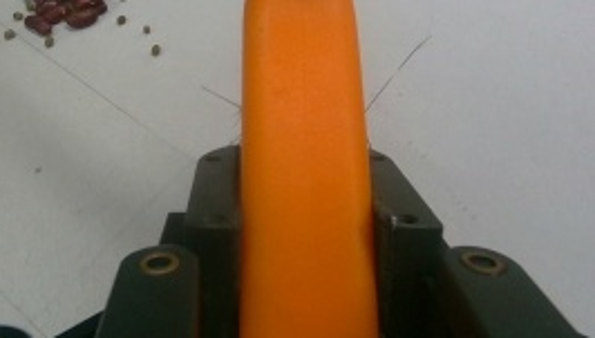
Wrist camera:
which of pixel (575,298) and pixel (227,276) does the camera see from farther away
a) pixel (227,276) b) pixel (575,298)
b) pixel (575,298)
Need the closer of pixel (401,23) and pixel (267,263) to the camera.
a) pixel (401,23) b) pixel (267,263)
b) pixel (267,263)
Taking depth into account, what's the distance between pixel (575,298) and pixel (401,23)?
a) 16.3 cm b) 29.4 cm c) 53.0 cm d) 9.0 cm
a) 16.3 cm
Length of the straight line joining pixel (267,263) and pixel (468,336)?
a) 3.2 cm b) 6.7 cm c) 4.6 cm d) 9.7 cm
a) 3.2 cm
